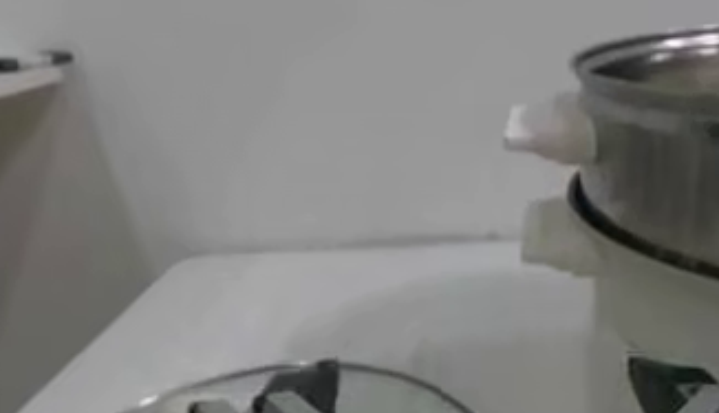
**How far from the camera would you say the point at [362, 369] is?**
Around 52.3 cm.

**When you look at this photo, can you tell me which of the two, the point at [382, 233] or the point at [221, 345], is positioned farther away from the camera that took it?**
The point at [382, 233].

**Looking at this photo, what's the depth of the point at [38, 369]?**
Around 87.8 cm.

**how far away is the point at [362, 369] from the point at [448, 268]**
Around 19.5 cm.

